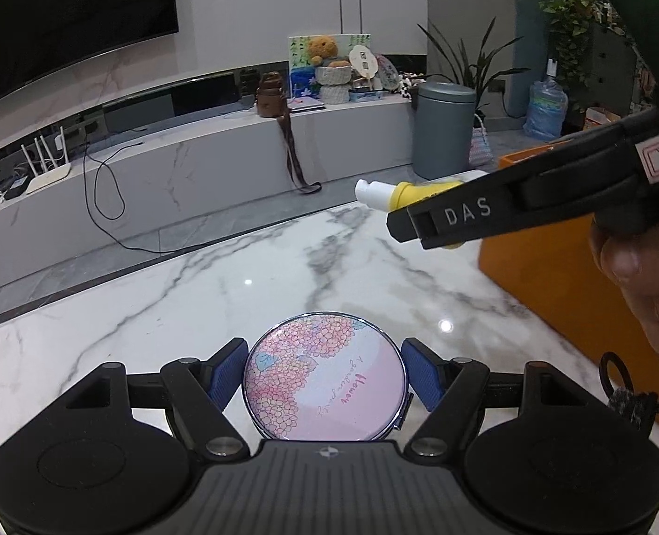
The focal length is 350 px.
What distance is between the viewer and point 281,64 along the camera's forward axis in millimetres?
1228

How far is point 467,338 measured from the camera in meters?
0.241

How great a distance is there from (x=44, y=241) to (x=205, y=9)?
1031 millimetres

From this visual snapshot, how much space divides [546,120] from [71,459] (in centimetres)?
243.7

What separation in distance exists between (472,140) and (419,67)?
473 mm

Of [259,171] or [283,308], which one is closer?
[283,308]

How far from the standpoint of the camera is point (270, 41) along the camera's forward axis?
1.151 meters

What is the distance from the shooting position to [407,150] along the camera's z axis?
141.6cm

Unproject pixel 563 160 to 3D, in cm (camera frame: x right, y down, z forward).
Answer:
(6.8, -3.1, 8.1)

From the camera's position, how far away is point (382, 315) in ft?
0.872

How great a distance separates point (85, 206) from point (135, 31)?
24.73 inches

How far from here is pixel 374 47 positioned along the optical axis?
4.365ft

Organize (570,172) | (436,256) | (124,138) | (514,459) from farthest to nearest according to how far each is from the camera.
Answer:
1. (124,138)
2. (436,256)
3. (570,172)
4. (514,459)

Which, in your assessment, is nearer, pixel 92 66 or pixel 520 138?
pixel 92 66

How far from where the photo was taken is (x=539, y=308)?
9.80 inches

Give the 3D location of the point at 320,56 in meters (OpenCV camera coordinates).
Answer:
(-0.035, -0.823, 1.185)

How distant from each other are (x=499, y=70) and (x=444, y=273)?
2.018 m

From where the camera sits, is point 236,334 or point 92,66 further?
point 92,66

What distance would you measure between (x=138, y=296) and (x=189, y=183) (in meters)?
0.923

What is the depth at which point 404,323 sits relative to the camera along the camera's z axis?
0.258 m

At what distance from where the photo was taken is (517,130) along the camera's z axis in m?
1.965

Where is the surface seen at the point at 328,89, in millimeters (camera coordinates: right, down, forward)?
(-5, -697, 1240)

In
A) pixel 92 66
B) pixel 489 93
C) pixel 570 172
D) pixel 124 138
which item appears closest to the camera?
pixel 570 172
